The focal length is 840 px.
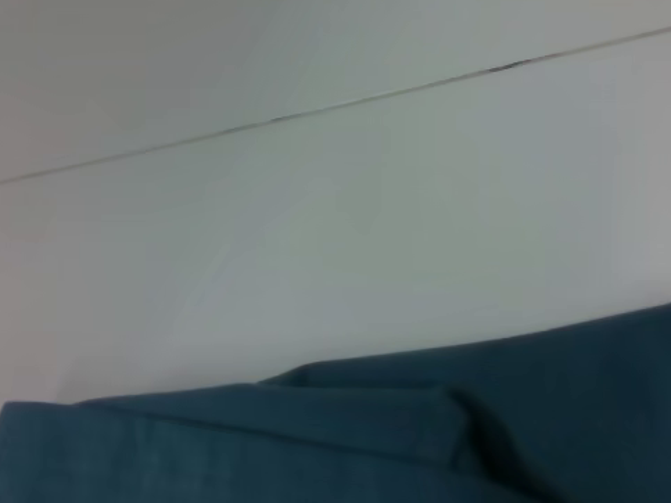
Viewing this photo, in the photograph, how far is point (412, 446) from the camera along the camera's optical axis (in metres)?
0.211

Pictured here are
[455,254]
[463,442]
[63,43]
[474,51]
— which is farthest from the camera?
[63,43]

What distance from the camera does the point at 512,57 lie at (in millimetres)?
342

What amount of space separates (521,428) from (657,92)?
0.144 meters

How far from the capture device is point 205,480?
0.231 m

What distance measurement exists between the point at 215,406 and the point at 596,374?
10.6 centimetres

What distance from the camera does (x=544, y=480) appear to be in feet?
0.675

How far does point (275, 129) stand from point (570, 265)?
172 mm

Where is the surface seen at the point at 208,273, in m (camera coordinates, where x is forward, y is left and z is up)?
(0.357, 0.054, -0.009)

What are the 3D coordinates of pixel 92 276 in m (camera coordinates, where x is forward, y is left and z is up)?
(0.398, 0.115, -0.012)

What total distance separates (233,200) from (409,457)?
0.196 meters

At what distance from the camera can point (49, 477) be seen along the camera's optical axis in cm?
25.7

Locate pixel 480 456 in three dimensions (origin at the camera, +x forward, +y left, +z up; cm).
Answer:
(21.3, -3.6, -5.1)

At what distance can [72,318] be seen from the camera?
387 mm

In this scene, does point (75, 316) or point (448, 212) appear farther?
point (75, 316)

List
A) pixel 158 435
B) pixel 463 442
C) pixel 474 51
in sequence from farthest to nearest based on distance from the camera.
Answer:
pixel 474 51 → pixel 158 435 → pixel 463 442

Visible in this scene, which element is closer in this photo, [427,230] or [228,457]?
[228,457]

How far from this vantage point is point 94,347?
36.6cm

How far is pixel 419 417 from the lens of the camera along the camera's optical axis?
0.216 meters

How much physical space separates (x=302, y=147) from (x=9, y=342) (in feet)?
0.549

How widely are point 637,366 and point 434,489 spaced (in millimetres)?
61

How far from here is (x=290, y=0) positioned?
1.500 feet

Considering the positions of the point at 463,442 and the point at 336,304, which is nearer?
the point at 463,442
